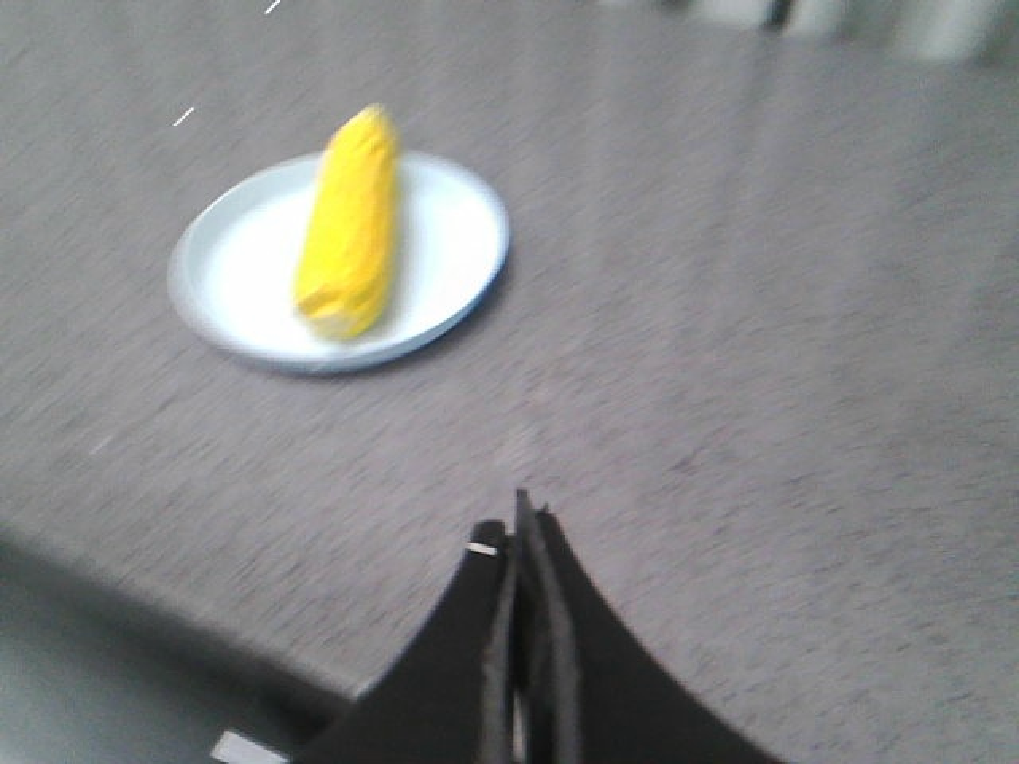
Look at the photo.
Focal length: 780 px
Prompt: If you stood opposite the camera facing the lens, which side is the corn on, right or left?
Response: right

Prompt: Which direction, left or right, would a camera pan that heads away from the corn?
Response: right

